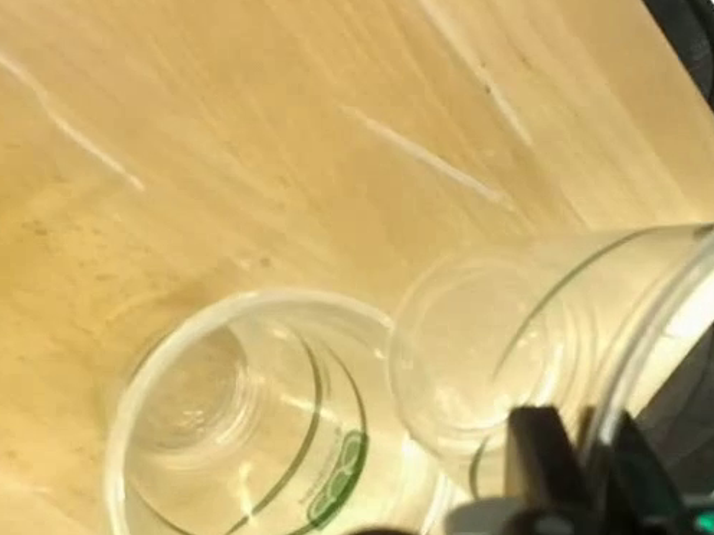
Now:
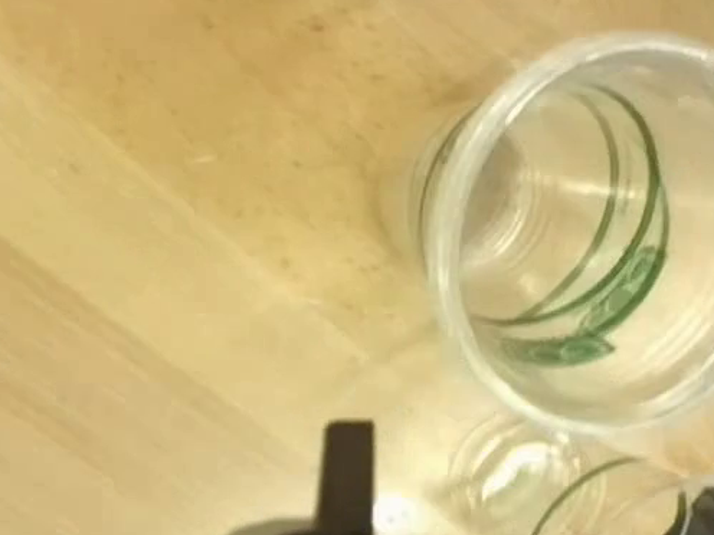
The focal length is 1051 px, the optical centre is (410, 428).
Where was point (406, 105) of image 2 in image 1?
[134, 303]
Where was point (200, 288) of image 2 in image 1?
out of view
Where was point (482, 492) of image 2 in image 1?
out of view
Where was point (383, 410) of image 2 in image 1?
out of view
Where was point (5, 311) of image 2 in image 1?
out of view
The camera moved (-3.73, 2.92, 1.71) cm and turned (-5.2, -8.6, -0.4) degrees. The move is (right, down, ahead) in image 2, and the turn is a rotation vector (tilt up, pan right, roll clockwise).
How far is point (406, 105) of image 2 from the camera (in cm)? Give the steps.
Same point in image 1: (134, 303)
Lens distortion: small
Without the rotation = (134, 303) rotated by (5.2, 8.6, 0.4) degrees = (296, 208)
Disparity in x = 296 − 406 = -110 px
Pixels from centre = 296 − 410 = -114 px
Depth = (focal length × move right − pixels from centre × move ahead) ÷ disparity = (1051 × (-3.73) − (-114) × 1.71) ÷ (-110) = (-3920.23 − (-194.94)) ÷ (-110) = -3725.29 ÷ (-110) = 33.9 cm
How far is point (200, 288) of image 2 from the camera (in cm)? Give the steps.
Same point in image 1: out of view, so can't triangulate
Depth ≈ 33.5 cm
